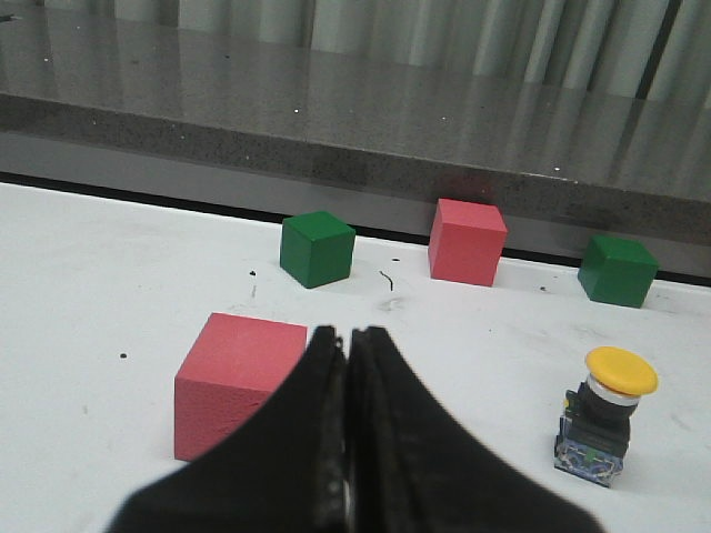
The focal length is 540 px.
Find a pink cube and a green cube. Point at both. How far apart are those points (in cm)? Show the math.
Pink cube: at (237, 382), depth ≈ 27.4 cm
Green cube: at (317, 249), depth ≈ 46.2 cm
Gap across the image ≈ 7.0 cm
Depth gap = 46.2 - 27.4 = 18.8 cm
Distance = √(gap across the image² + depth gap²) = √(7.0² + 18.8²) = 20.1 cm
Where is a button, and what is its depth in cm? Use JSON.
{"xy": [604, 416], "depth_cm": 31.0}
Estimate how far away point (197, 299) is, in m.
0.442
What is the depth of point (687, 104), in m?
1.127
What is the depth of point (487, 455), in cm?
7.0
